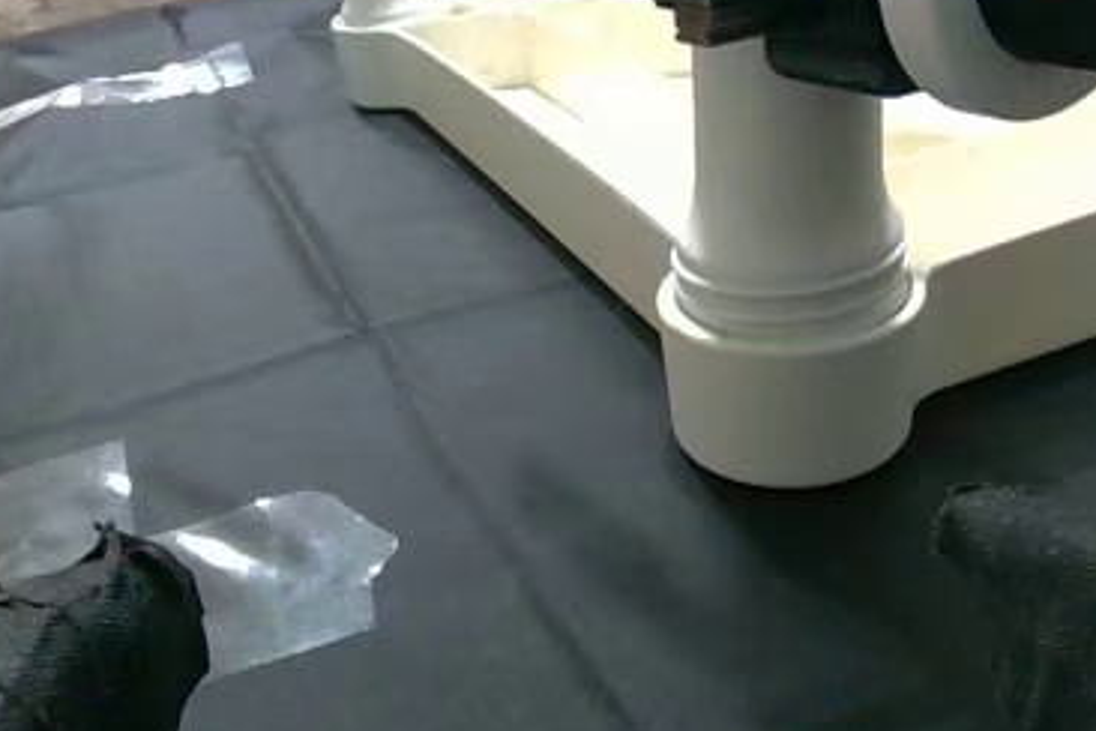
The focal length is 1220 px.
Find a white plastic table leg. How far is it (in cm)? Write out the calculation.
Position in the image: (792, 169)
Edge pixels: (672, 263), (911, 263)
Span in pixels = 911 - 672 = 239 px
Actual span ≈ 5.0 cm
Depth = focal length * actual span / span in pixels = 1220 * 5.0 / 239 = 25.5 cm
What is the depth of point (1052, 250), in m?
0.27
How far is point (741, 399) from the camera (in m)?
0.26
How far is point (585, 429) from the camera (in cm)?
30.1
